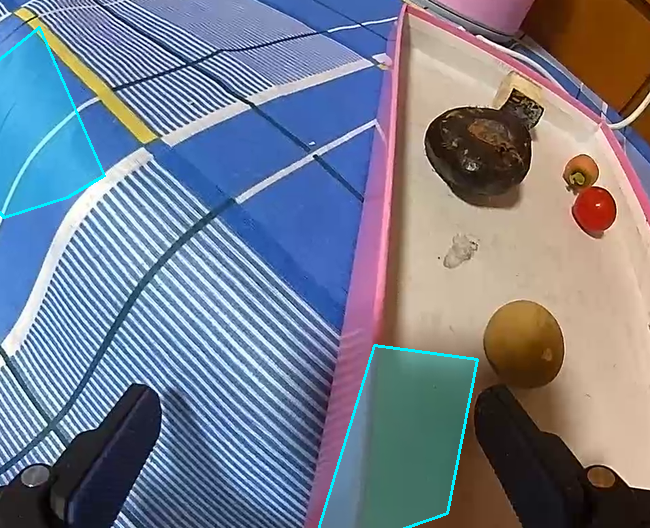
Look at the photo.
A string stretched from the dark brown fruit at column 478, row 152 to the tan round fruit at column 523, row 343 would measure 0.085 meters.
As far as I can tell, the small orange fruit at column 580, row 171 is 0.220 meters from the camera.
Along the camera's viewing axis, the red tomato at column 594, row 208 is 0.195 meters out.
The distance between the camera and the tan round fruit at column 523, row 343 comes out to 0.116 meters.
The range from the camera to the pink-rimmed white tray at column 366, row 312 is 0.100 meters.
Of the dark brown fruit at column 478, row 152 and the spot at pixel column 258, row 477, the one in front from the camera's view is the spot at pixel column 258, row 477.
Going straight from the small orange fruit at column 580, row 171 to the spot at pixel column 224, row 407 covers 0.237 meters.
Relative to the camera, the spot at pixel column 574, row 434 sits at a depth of 0.126 meters.
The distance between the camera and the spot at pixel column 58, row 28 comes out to 0.160 meters.
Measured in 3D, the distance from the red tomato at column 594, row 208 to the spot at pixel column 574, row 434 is 0.128 meters.
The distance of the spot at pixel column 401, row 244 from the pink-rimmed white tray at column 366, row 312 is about 0.054 meters.
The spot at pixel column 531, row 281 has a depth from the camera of 0.163 meters.
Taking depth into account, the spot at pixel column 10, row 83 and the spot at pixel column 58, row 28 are 0.043 meters apart.
